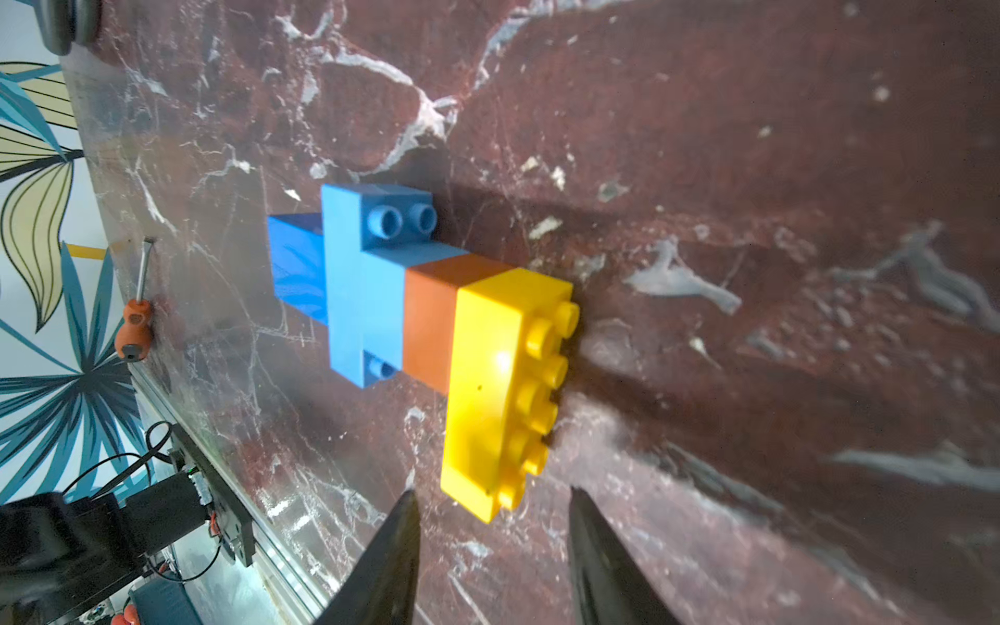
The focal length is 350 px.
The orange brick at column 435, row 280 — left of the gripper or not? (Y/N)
Y.
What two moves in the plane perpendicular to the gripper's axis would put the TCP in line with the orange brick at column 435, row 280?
Left by 16 mm, up by 51 mm.
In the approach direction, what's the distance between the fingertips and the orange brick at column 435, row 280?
25 mm.
